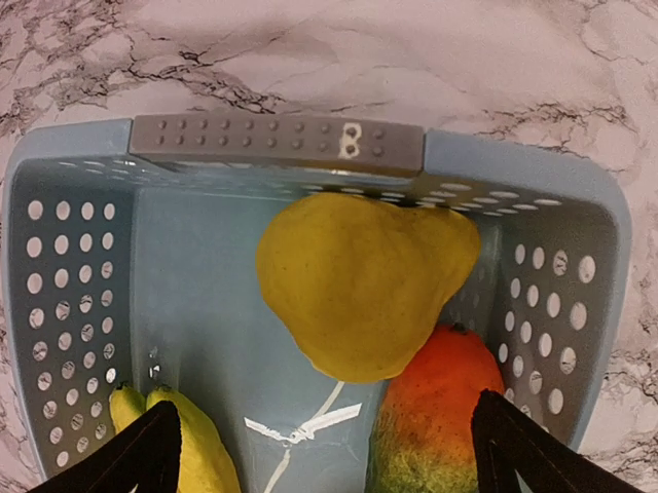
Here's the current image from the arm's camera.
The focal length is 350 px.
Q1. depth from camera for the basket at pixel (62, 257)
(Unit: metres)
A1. 0.126 m

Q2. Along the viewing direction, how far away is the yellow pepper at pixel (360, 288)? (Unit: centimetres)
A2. 10.1 cm

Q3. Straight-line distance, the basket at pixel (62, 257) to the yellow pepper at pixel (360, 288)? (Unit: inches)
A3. 5.0 in

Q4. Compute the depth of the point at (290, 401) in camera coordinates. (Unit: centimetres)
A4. 17.2 cm

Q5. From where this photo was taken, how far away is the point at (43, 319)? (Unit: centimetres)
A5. 11.6 cm

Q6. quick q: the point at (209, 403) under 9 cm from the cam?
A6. Nope

